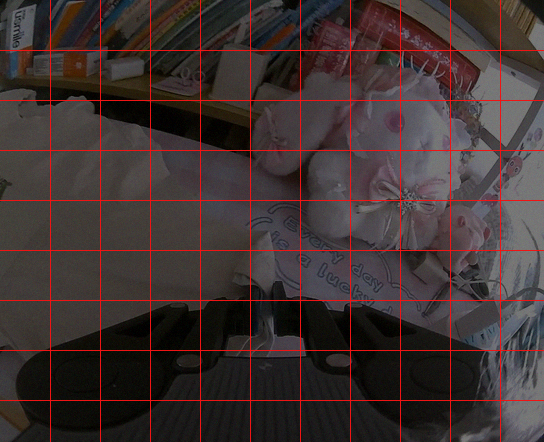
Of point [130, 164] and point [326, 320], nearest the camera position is point [326, 320].
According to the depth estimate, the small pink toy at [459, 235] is 20.6 cm from the camera.
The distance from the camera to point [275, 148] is 24.5 cm.
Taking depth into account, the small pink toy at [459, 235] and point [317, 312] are 22.4 cm apart.
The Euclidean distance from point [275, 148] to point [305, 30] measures 17.0 cm.
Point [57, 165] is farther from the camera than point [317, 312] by 10.1 cm.
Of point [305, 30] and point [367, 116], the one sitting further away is point [305, 30].
